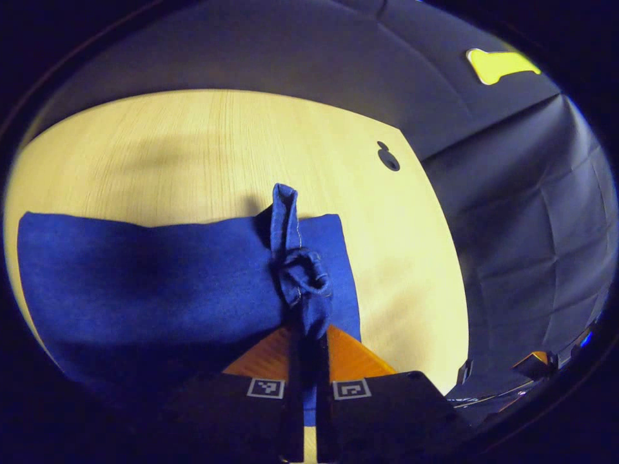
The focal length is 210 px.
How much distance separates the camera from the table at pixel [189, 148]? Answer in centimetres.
15.4 centimetres.

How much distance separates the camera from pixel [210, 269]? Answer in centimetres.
12.0 centimetres.

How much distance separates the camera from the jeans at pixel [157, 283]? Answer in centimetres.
10.0 centimetres.

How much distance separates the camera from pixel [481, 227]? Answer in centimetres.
47.2 centimetres.

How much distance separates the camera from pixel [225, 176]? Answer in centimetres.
16.8 centimetres.

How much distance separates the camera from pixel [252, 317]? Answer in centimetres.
12.1 centimetres.

